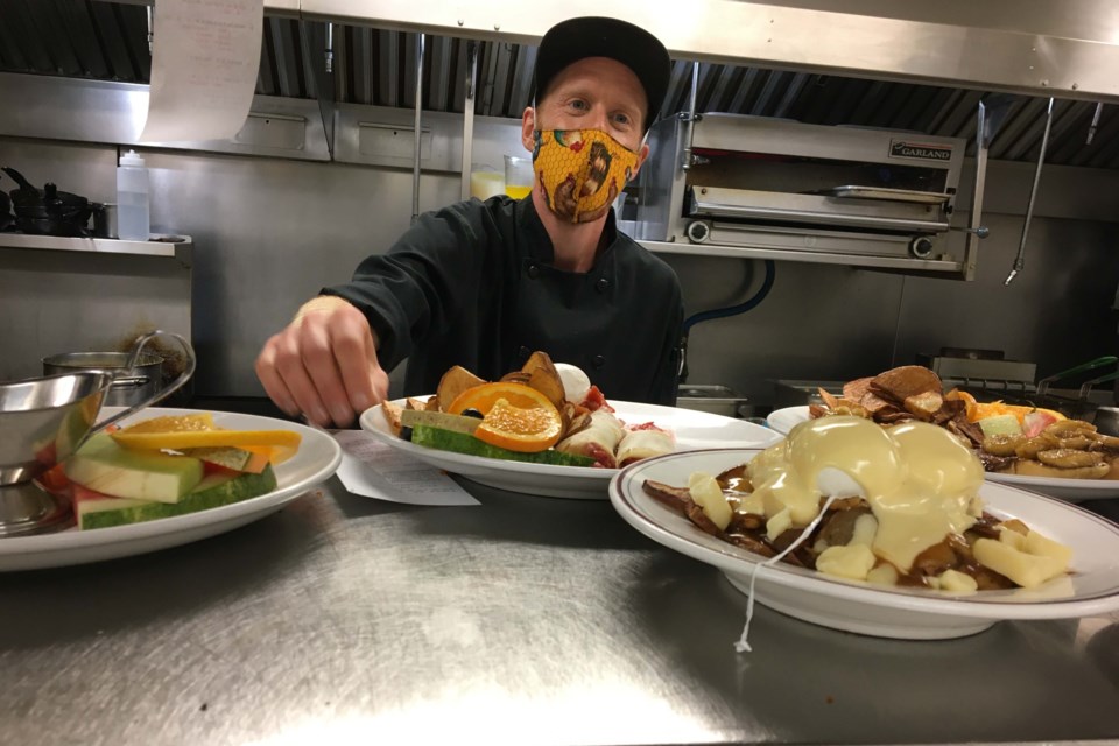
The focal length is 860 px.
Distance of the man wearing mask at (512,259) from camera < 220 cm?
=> Yep.
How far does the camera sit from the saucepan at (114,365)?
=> 148.1 cm.
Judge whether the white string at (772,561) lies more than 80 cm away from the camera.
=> Nope.
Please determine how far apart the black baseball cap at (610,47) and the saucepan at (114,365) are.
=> 98.3 cm.
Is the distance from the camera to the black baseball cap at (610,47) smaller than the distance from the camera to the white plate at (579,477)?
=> Nope.
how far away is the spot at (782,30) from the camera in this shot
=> 137.8 cm.
